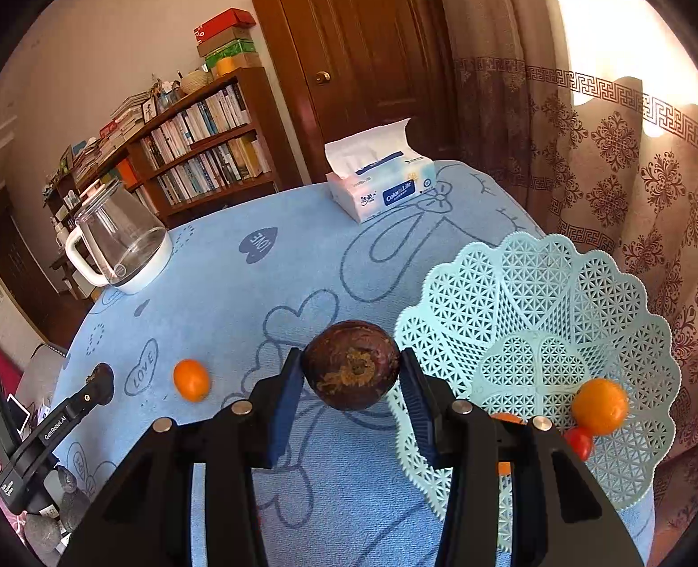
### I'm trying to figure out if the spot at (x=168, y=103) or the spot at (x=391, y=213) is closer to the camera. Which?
the spot at (x=391, y=213)

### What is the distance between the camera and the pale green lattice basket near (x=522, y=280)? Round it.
19 centimeters

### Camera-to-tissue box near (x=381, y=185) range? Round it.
32 centimeters

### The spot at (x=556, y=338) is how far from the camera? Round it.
17 centimeters

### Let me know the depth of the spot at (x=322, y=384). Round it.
10 centimeters

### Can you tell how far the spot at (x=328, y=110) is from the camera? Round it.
110 centimeters

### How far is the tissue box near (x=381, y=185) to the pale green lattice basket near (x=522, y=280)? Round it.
20 centimeters

